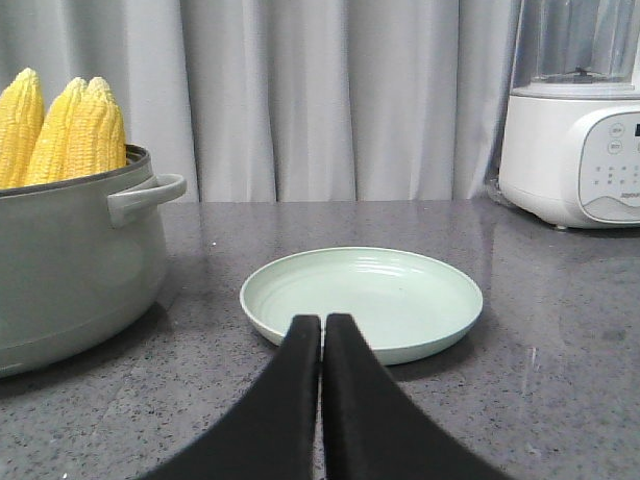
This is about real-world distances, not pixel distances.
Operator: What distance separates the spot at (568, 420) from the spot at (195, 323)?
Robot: The distance is about 0.286 m.
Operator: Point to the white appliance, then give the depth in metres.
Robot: (585, 146), 0.592 m
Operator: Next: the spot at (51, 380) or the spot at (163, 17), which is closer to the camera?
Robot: The spot at (51, 380) is in front.
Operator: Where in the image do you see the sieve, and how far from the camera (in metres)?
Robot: I can't tell, because I don't see any sieve.
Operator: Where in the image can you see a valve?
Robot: I can't spot any valve.
